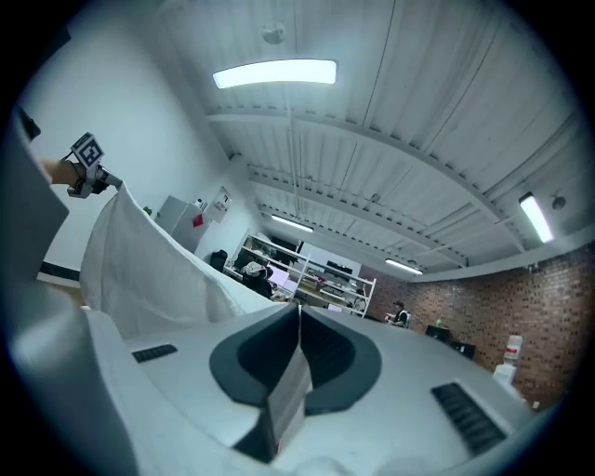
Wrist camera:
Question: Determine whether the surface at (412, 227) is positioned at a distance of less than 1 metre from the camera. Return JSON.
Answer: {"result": false}

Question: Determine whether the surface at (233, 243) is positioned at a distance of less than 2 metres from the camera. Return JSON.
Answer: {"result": false}

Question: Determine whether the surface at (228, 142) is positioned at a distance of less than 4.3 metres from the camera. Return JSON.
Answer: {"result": true}

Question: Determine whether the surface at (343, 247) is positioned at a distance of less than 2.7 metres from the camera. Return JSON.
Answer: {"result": false}

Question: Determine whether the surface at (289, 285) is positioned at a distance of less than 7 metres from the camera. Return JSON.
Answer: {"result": true}

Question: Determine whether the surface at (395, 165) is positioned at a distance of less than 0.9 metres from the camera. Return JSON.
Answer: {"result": false}

